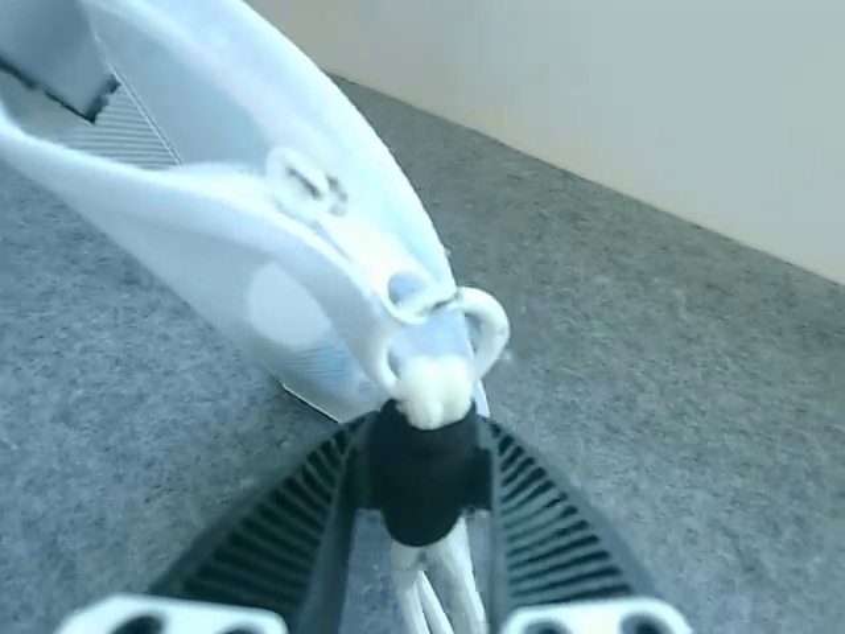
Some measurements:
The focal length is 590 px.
Measured across, the white bead located at 429,387 comes to 1.5 centimetres.
The distance between the lens and the white bead located at 429,387 is 11.1 centimetres.
